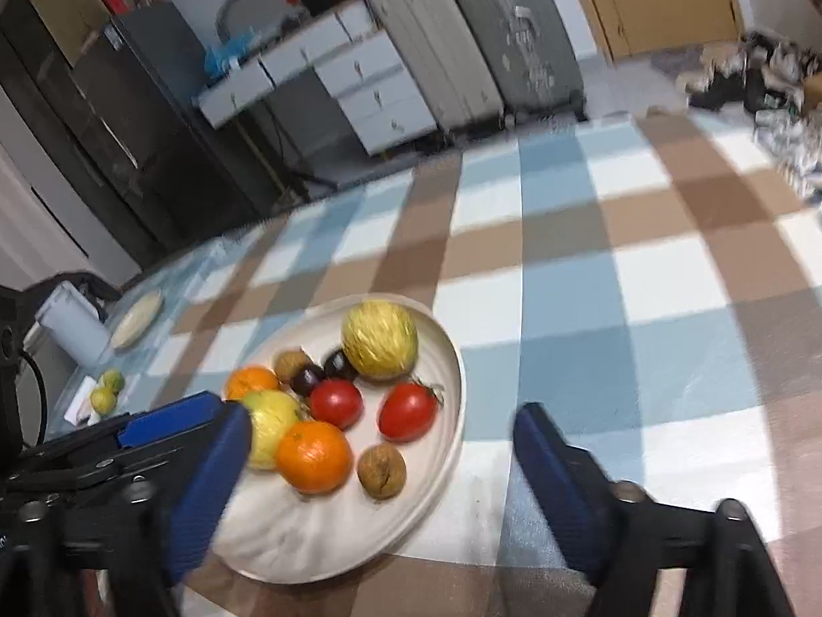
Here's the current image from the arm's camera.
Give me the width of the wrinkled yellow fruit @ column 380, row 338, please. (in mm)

46mm

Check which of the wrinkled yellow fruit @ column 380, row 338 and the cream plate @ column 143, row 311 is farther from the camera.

The cream plate

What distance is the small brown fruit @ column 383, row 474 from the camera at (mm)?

195mm

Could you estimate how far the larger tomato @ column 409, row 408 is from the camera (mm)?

218mm

